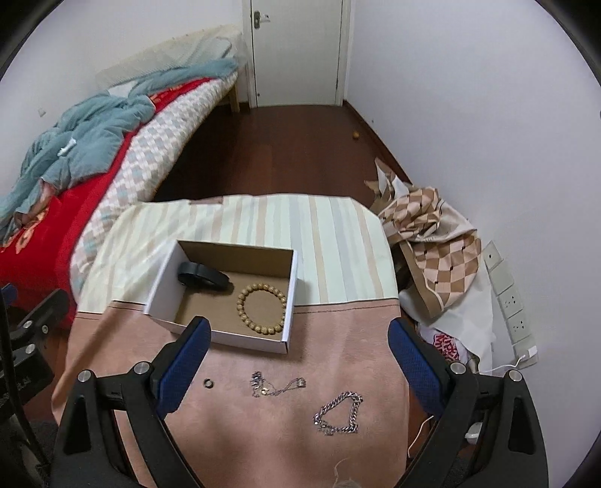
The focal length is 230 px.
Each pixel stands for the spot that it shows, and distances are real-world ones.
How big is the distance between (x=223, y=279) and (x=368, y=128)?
170.2 centimetres

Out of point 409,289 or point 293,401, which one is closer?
point 293,401

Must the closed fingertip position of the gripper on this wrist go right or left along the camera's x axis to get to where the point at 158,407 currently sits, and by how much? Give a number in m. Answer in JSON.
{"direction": "left", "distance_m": 0.048}

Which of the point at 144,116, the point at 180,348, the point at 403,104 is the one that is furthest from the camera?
the point at 403,104

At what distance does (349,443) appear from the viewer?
209 mm

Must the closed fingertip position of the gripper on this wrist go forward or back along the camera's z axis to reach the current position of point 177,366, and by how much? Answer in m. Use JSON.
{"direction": "back", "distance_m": 0.058}

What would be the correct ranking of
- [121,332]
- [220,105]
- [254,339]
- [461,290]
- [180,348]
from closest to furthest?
1. [180,348]
2. [254,339]
3. [121,332]
4. [461,290]
5. [220,105]

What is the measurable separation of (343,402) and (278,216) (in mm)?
321

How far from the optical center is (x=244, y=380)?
258mm

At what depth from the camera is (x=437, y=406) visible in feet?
0.186

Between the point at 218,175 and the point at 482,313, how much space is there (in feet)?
4.639

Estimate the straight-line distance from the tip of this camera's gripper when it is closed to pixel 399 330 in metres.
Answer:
0.056

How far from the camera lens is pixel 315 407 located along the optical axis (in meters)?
0.239

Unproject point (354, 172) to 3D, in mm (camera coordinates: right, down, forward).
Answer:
(326, -487, 1270)

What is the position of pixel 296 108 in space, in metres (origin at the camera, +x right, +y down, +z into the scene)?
(-0.023, -1.389, 1.882)

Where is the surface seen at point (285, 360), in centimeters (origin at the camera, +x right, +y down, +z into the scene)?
(-1.7, 13.5, 27.6)

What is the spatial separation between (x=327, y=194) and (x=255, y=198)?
772 mm

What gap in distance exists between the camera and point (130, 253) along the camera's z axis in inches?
14.10

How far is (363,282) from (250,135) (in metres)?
1.578

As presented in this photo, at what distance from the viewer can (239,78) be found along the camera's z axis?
1631 millimetres

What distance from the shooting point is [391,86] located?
1.039 m

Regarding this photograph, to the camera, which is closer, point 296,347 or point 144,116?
point 296,347

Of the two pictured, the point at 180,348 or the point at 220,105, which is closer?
the point at 180,348

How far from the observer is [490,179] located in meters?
0.546

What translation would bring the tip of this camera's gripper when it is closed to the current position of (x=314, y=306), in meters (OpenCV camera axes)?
(0.020, 0.035, 0.191)

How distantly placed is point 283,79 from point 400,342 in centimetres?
233.8

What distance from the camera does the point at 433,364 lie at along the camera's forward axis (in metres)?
0.068
